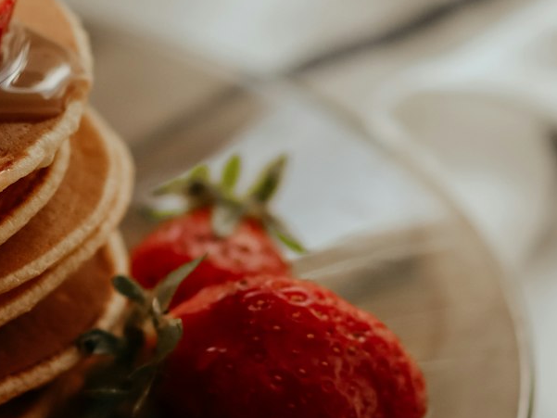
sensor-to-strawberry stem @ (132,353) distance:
36.3 centimeters
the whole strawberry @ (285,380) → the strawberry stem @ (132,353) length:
2.2 centimeters
